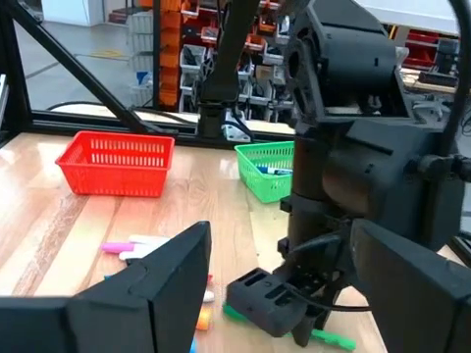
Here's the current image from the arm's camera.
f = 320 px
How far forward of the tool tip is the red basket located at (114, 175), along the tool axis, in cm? 32.0 cm
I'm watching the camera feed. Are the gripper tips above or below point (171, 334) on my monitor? above
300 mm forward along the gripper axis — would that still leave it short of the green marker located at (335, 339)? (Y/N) N
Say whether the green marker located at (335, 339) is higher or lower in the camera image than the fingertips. lower
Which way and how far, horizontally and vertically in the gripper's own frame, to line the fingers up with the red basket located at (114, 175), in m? 0.198 m left, 0.095 m down
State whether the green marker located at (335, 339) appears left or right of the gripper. right
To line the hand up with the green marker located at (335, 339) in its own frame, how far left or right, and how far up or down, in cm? 7.5 cm right, 20.0 cm down
